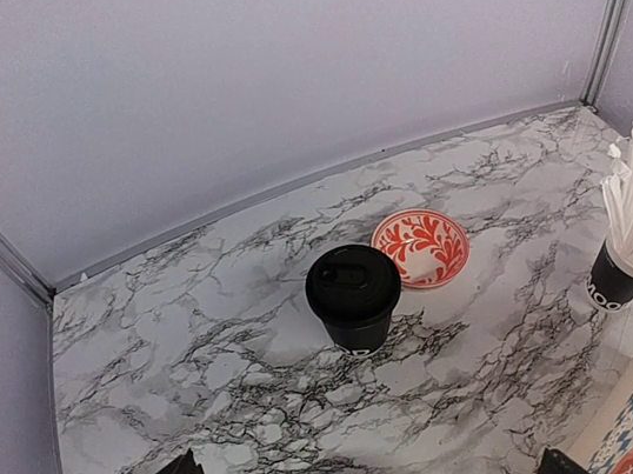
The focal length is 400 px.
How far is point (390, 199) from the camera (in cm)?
58.5
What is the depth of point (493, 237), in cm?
53.5
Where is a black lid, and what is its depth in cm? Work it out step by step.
Position in the image: (353, 284)
Edges: (306, 285), (400, 285)
Apparent span = 400 - 306 = 94 px
Physical span ≈ 8.6 cm
Distance from the camera = focal length × physical span / apparent span = 400 × 8.6 / 94 = 36.6 cm
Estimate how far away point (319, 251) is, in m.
0.535
